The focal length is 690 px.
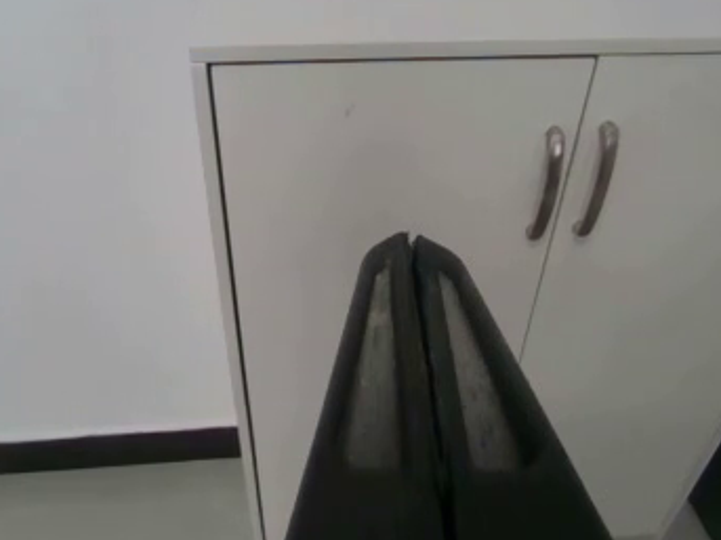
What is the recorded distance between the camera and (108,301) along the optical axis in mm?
842

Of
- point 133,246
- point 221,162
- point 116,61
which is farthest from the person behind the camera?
point 133,246

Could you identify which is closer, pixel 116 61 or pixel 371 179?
pixel 371 179

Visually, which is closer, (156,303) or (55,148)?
(55,148)

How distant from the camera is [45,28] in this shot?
2.095ft

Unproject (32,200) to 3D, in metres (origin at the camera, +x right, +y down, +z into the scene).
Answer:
(-0.354, -0.074, 0.743)

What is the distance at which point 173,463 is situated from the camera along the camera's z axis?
103.7 cm

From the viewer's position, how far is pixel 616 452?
715 millimetres

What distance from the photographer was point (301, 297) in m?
0.507

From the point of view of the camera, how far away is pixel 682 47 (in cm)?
43.0

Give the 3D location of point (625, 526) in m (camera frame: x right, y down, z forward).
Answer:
(0.317, 0.308, 0.822)

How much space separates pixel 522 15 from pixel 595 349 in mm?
299

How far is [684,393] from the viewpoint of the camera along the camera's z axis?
663 millimetres

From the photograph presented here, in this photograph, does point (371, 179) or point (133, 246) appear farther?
point (133, 246)

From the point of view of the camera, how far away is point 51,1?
0.626 meters

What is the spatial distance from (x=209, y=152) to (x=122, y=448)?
0.727 m

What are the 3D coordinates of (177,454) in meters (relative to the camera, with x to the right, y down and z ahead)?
(-0.276, 0.279, 1.029)

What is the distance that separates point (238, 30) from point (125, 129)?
34.8 cm

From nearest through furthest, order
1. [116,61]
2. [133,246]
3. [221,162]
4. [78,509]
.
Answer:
1. [221,162]
2. [116,61]
3. [133,246]
4. [78,509]

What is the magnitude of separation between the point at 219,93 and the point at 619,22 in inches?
10.00

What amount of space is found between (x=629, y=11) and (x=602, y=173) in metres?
0.105

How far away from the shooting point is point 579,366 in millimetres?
614

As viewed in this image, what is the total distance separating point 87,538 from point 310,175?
2.468 ft
